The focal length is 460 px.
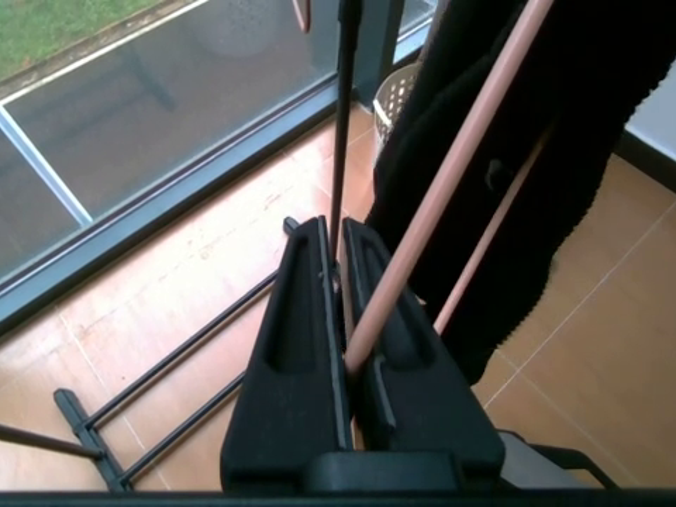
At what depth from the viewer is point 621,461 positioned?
1116 millimetres

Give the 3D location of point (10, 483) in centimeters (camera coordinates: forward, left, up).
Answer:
(98.3, 75.3, -53.1)

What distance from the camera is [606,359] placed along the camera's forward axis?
121.3 centimetres

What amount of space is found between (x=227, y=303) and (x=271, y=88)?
705 millimetres

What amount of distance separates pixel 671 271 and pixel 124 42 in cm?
155.2

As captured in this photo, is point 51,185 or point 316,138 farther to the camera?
point 316,138

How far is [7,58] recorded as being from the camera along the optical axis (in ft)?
2.804

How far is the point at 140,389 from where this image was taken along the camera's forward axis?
1101 millimetres

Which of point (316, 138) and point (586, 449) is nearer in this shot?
point (586, 449)

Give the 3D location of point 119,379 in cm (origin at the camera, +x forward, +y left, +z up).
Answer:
(111.0, 55.4, -31.7)

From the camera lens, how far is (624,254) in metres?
1.370

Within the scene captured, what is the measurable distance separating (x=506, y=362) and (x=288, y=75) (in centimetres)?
107.0

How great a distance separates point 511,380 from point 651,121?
0.924 meters

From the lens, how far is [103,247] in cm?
123.9

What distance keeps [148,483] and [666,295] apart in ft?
4.638

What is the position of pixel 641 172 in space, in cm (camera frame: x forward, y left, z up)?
(152.2, -95.1, 25.7)

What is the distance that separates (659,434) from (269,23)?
1.446 metres

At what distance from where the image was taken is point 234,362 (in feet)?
3.770

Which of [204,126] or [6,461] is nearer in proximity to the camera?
[6,461]

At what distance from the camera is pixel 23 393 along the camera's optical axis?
3.539 feet

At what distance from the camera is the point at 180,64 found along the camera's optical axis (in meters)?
1.163
